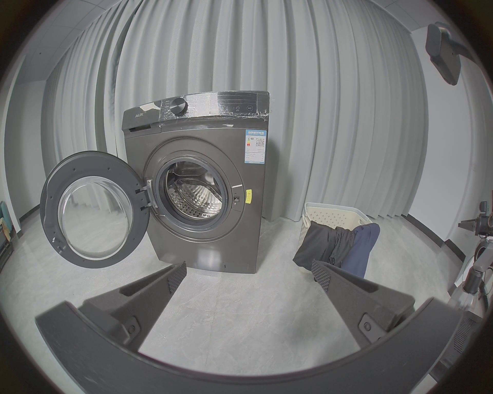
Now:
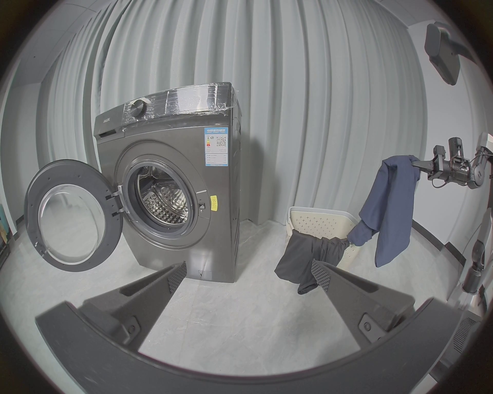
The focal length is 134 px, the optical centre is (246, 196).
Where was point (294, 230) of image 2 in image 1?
[312, 221]
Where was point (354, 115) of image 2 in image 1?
[360, 119]
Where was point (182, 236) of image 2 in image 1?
[211, 229]
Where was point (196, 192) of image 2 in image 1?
[231, 186]
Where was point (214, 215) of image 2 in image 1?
[247, 208]
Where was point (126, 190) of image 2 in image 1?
[156, 184]
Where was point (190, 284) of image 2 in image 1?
[212, 277]
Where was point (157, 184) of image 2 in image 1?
[178, 181]
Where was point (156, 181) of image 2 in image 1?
[178, 177]
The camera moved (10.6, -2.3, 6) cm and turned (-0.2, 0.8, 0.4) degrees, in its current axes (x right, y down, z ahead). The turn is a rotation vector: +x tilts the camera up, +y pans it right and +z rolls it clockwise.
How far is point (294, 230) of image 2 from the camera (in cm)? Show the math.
Same point in image 1: (312, 221)
Lens distortion: too large to triangulate
Depth by eye ≈ 50.4 cm
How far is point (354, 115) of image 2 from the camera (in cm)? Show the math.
Same point in image 1: (360, 119)
Lens distortion: too large to triangulate
Depth by eye ≈ 78.3 cm
